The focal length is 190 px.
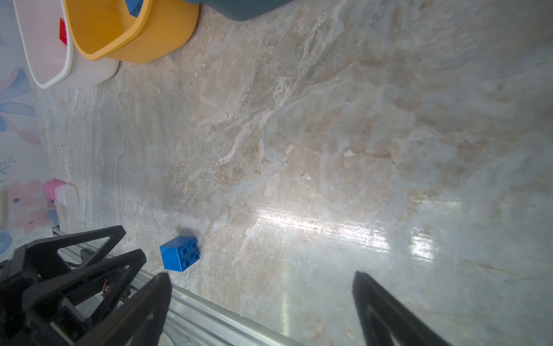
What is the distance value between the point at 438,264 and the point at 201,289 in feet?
0.930

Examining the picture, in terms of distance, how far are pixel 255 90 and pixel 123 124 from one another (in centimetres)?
25.2

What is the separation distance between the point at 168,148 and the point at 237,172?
4.74 inches

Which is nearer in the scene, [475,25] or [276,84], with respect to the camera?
[475,25]

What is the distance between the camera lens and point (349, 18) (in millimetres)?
150

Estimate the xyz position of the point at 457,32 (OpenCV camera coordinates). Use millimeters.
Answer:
(125, -84, 124)

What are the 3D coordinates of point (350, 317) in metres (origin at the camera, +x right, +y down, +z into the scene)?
(0.085, 0.131, 0.187)

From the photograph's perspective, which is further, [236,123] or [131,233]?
[131,233]

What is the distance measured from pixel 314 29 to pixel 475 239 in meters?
0.190

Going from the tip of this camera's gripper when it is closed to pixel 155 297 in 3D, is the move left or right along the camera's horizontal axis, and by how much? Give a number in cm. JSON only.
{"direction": "left", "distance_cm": 4.4}

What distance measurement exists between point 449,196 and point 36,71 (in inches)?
21.59

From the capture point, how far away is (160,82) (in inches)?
10.31

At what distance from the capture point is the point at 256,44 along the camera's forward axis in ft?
0.622

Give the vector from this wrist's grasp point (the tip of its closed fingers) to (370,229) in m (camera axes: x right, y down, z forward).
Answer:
(0.094, -0.004, 0.073)

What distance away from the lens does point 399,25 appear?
137 millimetres

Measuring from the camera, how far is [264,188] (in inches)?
8.32

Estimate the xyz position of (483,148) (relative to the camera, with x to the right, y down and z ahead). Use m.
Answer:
(0.145, -0.015, 0.127)

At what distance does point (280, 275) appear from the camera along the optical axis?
0.218 m

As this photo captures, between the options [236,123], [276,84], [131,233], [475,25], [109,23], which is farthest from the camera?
[131,233]

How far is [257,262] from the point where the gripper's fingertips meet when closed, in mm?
145

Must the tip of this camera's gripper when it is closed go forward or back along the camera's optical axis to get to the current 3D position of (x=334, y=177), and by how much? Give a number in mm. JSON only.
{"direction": "forward", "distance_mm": 80}

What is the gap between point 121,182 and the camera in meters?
0.351

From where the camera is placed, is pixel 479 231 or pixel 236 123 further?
pixel 236 123

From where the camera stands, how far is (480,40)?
120 mm

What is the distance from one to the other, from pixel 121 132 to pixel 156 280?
32.4 cm

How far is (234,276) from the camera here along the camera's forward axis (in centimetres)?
25.3

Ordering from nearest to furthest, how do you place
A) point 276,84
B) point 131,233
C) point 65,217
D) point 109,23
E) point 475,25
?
1. point 475,25
2. point 276,84
3. point 109,23
4. point 131,233
5. point 65,217
